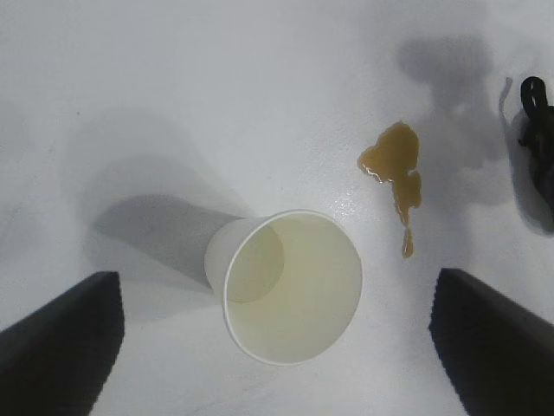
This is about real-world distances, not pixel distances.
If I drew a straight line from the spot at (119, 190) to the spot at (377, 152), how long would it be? ~168 millimeters
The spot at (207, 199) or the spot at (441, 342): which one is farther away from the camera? the spot at (207, 199)
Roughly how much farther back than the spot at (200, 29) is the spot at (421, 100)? ~65 millimeters
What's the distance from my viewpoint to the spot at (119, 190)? ~238 millimeters
